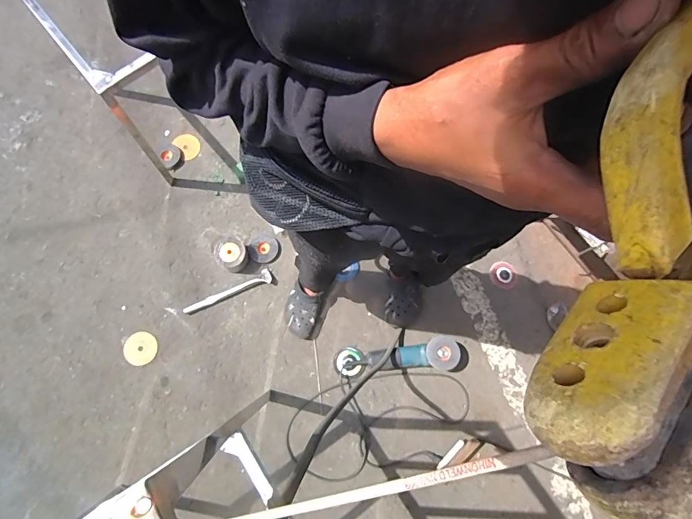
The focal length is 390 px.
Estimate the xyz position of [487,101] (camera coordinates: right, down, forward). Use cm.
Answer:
(6.3, -7.2, 18.3)

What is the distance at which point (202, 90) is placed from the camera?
300 millimetres

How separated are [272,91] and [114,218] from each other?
120.2 centimetres

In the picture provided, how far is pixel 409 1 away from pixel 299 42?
0.060 meters

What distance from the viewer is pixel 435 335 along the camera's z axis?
1220 mm

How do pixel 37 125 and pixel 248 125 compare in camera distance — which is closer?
pixel 248 125

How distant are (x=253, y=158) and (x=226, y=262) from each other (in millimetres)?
848

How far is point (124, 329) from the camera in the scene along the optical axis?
3.756 ft

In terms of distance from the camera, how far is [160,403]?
1109mm

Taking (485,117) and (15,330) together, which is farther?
(15,330)

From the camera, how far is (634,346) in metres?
0.099

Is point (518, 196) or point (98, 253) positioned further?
point (98, 253)

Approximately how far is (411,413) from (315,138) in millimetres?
1108

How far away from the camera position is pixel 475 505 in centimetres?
112.5

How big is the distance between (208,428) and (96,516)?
1.531 ft

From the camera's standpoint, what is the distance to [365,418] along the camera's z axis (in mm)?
1171

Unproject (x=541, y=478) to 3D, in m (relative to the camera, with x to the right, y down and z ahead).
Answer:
(0.545, 0.620, 1.144)

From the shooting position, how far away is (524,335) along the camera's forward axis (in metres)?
1.282

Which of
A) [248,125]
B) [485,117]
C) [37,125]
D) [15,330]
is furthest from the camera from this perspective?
[37,125]

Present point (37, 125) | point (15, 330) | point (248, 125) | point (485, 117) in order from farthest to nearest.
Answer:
point (37, 125) → point (15, 330) → point (248, 125) → point (485, 117)

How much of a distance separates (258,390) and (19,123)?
121.2 cm

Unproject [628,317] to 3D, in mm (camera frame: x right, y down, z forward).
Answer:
(72, 15, 106)

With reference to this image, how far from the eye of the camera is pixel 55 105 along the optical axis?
4.214ft
